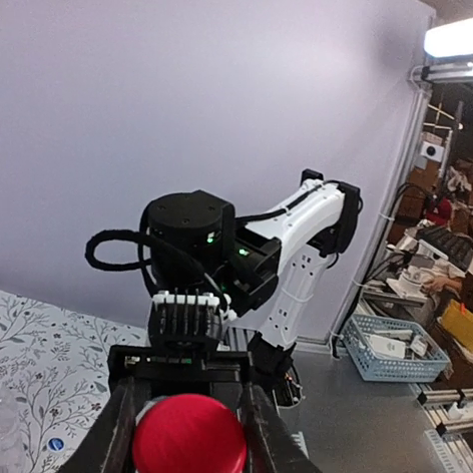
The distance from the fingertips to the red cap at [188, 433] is 0.6 in.
